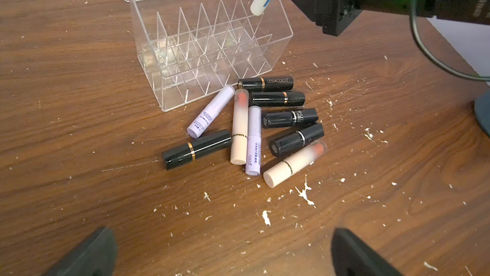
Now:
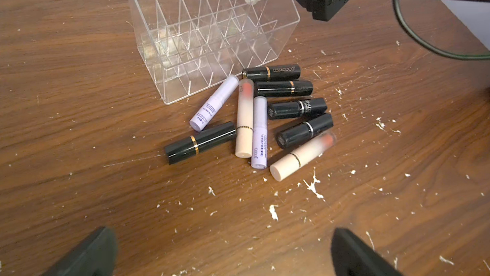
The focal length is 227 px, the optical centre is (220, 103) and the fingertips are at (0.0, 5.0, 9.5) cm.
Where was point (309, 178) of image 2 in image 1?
[300, 185]
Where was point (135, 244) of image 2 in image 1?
[132, 247]
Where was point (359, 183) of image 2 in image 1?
[348, 190]
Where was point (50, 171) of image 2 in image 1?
[50, 174]
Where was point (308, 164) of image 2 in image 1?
[300, 172]
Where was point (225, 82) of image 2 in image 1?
[221, 91]
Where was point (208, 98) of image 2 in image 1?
[205, 107]
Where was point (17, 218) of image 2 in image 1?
[16, 220]
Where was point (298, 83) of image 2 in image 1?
[291, 94]
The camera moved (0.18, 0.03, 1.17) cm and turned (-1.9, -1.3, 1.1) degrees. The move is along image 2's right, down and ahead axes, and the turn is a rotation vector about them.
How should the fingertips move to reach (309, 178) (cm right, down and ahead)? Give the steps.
Same point in image 1: (300, 185)
Lens distortion: small
With the camera's turn undone = (300, 185) rotated by (1.9, 1.3, -1.1) degrees = (306, 176)
Parallax in x = 306 − 309 = -3 px, too small to triangulate
Depth ≈ 26.8 cm
Right of the camera ≈ 10.5 cm
Down from the camera ≈ 8.2 cm
Offset = (right, down, depth) − fingertips = (10.5, 8.2, 26.8) − (0.0, 5.0, 9.5) = (10.5, 3.2, 17.3) cm
Would the fingertips close on that exact spot? no
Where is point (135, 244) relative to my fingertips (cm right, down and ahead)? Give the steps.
Same point in image 1: (132, 247)
Lens distortion: small
With the camera's turn undone = (132, 247) rotated by (1.9, 1.3, -1.1) degrees = (142, 237)
Parallax in x = 142 − 135 = 7 px, too small to triangulate
Depth ≈ 20.6 cm
Right of the camera ≈ -7.7 cm
Down from the camera ≈ 11.9 cm
Offset = (right, down, depth) − fingertips = (-7.7, 11.9, 20.6) − (0.0, 5.0, 9.5) = (-7.7, 6.9, 11.1) cm
Would the fingertips close on that exact spot? no
